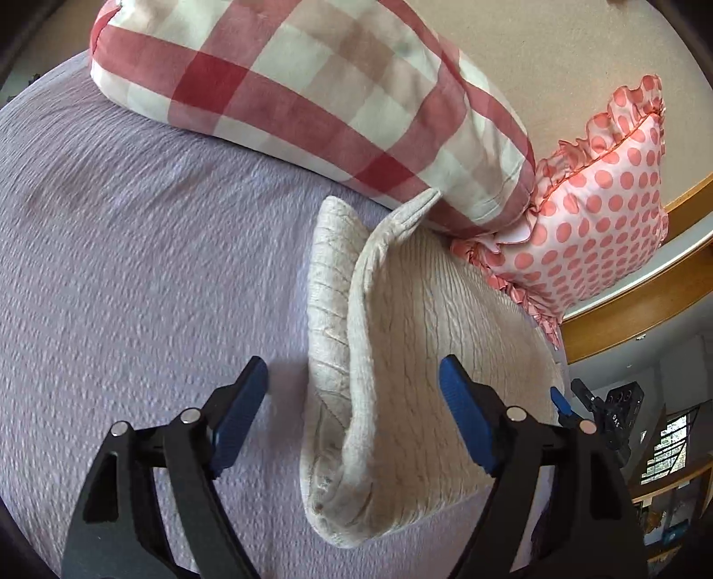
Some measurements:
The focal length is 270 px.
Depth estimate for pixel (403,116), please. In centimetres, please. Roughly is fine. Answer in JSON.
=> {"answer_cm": 14}
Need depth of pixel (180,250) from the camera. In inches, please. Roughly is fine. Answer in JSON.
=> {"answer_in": 5}
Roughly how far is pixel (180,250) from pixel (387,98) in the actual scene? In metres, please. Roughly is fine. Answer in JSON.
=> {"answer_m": 0.14}
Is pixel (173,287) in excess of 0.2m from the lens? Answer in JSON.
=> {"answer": false}
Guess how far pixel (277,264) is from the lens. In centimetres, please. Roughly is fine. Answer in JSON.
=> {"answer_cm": 15}
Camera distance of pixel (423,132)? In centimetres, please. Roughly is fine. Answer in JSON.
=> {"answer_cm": 15}
